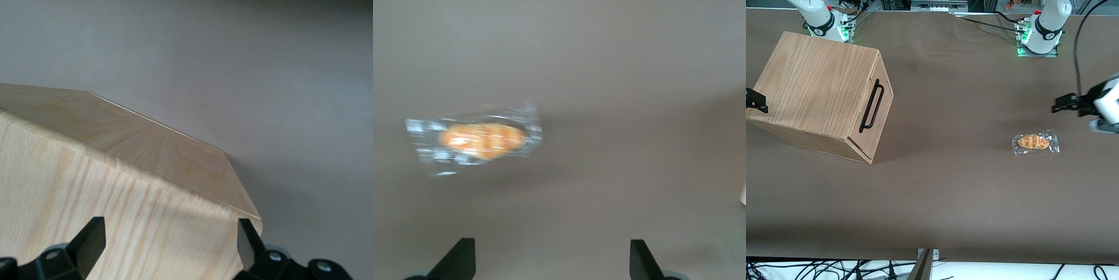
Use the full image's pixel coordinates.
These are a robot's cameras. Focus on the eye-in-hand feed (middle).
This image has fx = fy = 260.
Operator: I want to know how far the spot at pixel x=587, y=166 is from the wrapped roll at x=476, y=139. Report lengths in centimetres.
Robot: Looks like 22.5 centimetres.
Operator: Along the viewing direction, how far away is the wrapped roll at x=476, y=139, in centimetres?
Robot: Around 47.2 centimetres.
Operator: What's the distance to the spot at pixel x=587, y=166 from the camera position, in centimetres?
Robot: Maybe 54.9 centimetres.
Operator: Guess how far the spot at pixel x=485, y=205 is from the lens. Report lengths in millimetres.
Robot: That's 524 millimetres.
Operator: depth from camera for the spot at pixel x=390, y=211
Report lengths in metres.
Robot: The depth is 0.490 metres.
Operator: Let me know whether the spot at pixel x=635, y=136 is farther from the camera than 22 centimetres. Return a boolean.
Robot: True
